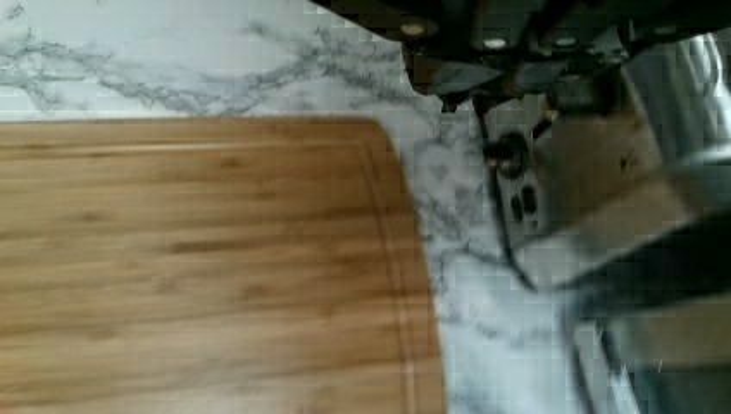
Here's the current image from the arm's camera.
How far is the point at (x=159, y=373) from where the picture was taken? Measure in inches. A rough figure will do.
11 inches from the camera.
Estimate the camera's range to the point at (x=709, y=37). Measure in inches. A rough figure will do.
About 9 inches.
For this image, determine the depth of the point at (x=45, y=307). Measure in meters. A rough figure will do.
That's 0.29 meters.
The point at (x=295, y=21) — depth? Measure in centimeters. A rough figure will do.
The depth is 40 centimeters.
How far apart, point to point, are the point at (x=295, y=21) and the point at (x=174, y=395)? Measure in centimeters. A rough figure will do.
It comes to 27 centimeters.
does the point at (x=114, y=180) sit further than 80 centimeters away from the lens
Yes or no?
No
